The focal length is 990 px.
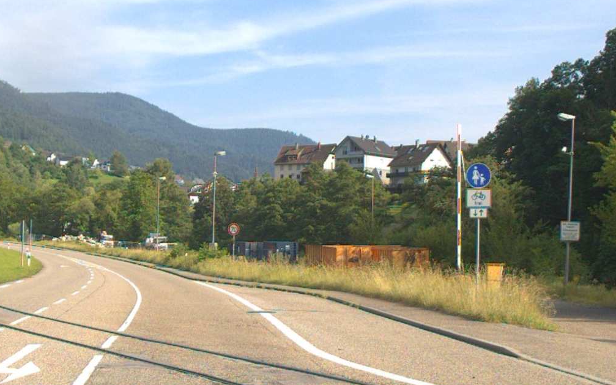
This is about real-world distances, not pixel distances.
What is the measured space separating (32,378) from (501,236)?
50.8 meters

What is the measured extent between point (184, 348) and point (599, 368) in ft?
19.4

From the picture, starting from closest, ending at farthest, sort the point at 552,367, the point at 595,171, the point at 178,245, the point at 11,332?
the point at 552,367, the point at 11,332, the point at 595,171, the point at 178,245

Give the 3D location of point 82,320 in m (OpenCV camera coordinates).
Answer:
(-4.90, 2.65, 21.12)

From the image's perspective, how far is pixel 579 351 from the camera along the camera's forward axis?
15.5 meters

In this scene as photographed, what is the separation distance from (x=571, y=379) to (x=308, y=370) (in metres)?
3.19

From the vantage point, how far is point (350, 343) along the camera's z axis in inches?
651

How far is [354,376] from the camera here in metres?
12.1

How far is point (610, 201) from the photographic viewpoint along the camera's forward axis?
34.6 metres

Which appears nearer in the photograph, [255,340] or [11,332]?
[255,340]

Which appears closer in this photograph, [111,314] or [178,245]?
[111,314]

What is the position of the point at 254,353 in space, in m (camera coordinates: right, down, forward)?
(-0.78, 2.25, 14.41)

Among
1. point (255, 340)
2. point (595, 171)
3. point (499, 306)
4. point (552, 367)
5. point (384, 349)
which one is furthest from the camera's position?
point (595, 171)

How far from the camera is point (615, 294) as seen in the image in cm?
4112

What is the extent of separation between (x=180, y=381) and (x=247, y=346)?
167 inches

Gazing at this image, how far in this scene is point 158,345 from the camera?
1526cm

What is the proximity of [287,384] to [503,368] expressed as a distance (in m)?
3.52

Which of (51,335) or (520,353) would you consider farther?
(51,335)

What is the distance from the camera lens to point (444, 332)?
63.5 feet

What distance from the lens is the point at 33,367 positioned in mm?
12089

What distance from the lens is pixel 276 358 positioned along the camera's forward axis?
13.8m

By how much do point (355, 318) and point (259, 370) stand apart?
1083 centimetres

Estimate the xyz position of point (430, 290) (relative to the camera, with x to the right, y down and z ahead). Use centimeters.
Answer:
(324, 248, 2653)
